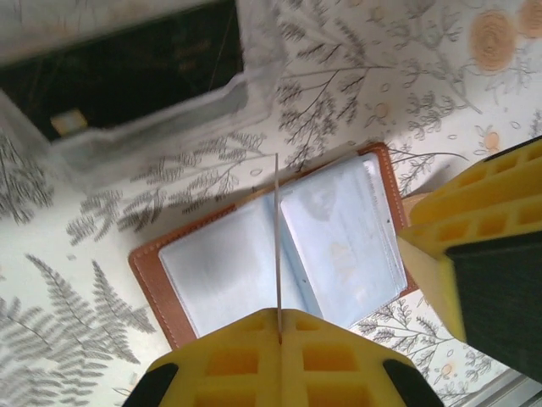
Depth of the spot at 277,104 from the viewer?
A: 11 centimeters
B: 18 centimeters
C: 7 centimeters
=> B
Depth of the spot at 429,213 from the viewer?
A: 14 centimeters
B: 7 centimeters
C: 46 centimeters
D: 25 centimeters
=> A
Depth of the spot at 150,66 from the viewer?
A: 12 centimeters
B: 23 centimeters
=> A
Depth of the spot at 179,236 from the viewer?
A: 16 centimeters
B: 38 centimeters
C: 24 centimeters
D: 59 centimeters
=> A
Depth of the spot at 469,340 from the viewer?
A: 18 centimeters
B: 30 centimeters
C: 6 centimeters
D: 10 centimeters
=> D
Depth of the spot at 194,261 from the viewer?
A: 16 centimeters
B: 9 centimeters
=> A
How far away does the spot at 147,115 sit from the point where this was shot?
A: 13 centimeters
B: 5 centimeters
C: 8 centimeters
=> A
